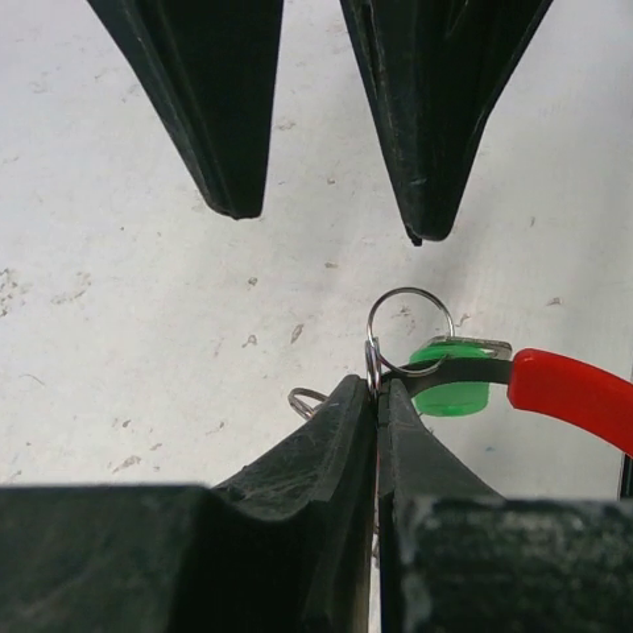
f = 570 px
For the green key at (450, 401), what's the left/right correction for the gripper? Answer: Right: 2.0 centimetres
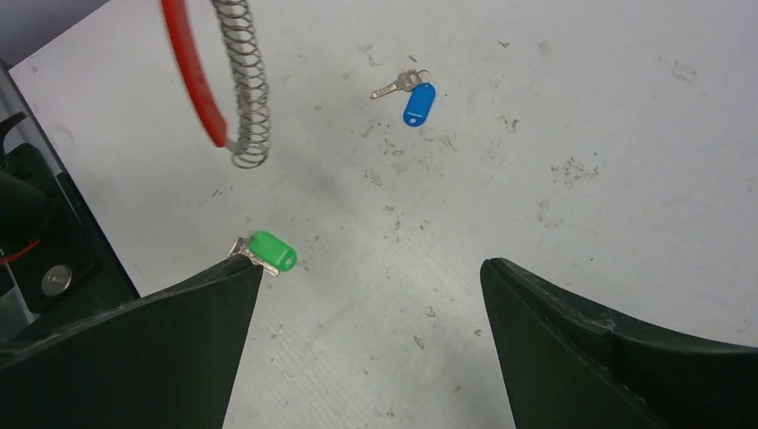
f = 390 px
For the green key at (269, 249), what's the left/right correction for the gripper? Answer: Left: 8.9 centimetres
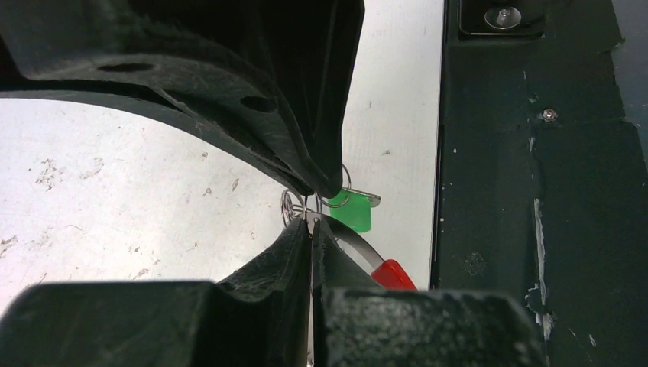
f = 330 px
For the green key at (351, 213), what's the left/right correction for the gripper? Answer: Right: 2.0 centimetres
